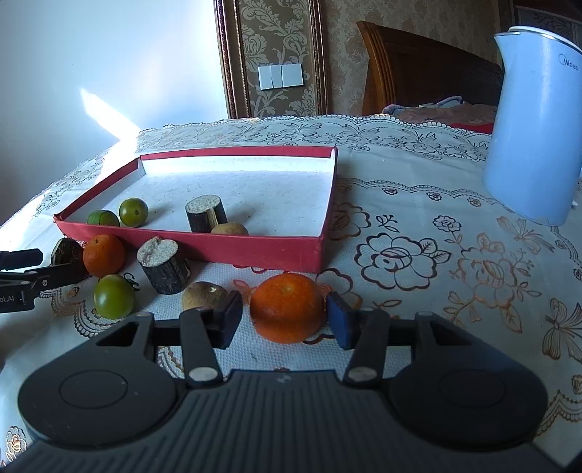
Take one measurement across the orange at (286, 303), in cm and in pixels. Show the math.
True size ≈ 4.0 cm
Edges: (284, 273), (289, 343)
Size in pixels = sqrt((289 - 284)^2 + (343 - 273)^2) = 70 px
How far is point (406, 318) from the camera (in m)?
0.15
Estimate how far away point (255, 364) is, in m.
0.14
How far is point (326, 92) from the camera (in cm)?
100.3
